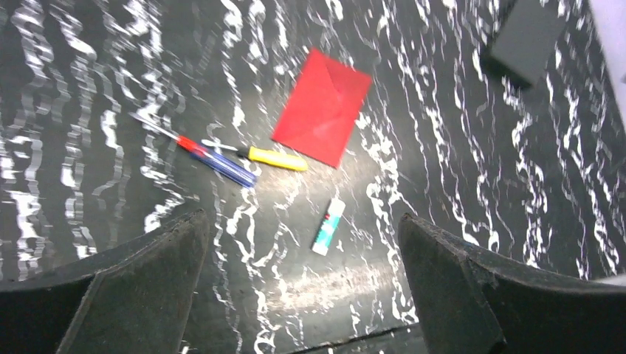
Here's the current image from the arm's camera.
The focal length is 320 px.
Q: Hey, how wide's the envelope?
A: 11.0 centimetres
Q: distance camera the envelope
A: 49.5 centimetres
